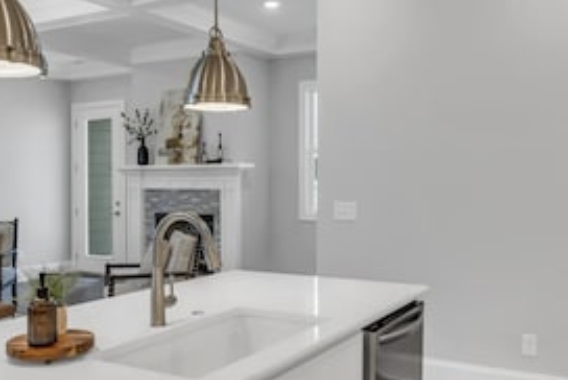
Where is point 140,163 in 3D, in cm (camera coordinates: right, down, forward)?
(-160, -30, 708)

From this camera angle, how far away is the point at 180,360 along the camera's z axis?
200 centimetres

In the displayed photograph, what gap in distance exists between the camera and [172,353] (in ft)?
6.45

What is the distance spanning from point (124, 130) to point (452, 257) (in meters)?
5.39

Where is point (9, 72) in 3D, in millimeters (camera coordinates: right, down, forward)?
(-728, -314, 1677)

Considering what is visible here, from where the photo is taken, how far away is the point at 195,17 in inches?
226

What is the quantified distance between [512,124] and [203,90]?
2052 mm

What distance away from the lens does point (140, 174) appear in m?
7.09

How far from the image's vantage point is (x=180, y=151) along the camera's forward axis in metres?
6.83

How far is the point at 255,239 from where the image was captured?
21.8 ft

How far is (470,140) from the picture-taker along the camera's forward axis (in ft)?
12.0

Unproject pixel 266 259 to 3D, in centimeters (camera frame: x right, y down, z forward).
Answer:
(-19, 76, 682)

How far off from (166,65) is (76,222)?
281 cm

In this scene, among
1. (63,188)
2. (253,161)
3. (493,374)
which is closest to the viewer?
(493,374)

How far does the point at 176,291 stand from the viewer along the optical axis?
8.30 ft

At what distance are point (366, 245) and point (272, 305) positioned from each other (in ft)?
6.08

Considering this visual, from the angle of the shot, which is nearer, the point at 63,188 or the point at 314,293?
the point at 314,293

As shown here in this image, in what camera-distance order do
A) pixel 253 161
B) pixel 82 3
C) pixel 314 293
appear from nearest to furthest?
1. pixel 314 293
2. pixel 82 3
3. pixel 253 161

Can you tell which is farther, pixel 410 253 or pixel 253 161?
pixel 253 161

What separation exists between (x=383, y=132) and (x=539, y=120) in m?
0.94

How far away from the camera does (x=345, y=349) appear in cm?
198

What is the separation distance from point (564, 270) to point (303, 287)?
170cm

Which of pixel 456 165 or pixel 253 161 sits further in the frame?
pixel 253 161
